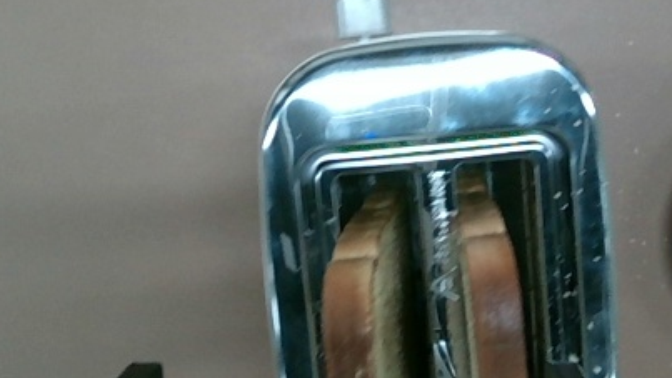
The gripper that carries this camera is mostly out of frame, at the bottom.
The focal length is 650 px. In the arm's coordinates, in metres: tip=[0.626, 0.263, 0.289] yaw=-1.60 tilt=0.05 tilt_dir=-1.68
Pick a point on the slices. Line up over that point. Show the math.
Slices: at (376, 360)
Going straight down, the gripper lands at: (360, 280)
Offset right in the picture: about 0.005 m
Offset up in the picture: about -0.029 m
Picture right, in the arm's axes = (cos(yaw), sin(yaw)) = (cos(-1.60), sin(-1.60)) = (-0.029, -1.000)
Picture up, in the arm's axes = (-sin(yaw), cos(yaw)) = (1.000, -0.029)
Move = offset right * picture right + offset up * picture up = 0.005 * (-0.029, -1.000) + (-0.029) * (1.000, -0.029) = (-0.029, -0.004) m
Goal = tip + move = (0.626, 0.263) + (-0.029, -0.004) = (0.597, 0.259) m
Length of the move = sqrt((-0.029)^2 + (-0.004)^2) = 0.029 m
Already lined up (within 0.02 m)? 0.029 >= 0.02, so no
